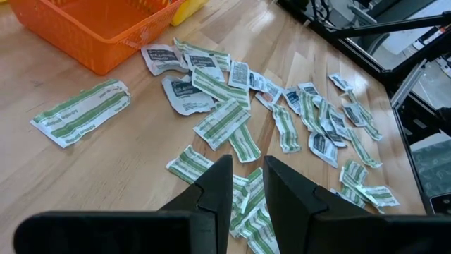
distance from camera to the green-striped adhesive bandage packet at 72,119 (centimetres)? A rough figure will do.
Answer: roughly 20 cm
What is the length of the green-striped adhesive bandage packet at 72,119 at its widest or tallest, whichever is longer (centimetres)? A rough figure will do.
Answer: roughly 8 cm
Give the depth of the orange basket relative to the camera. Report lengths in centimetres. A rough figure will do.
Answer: roughly 19 cm
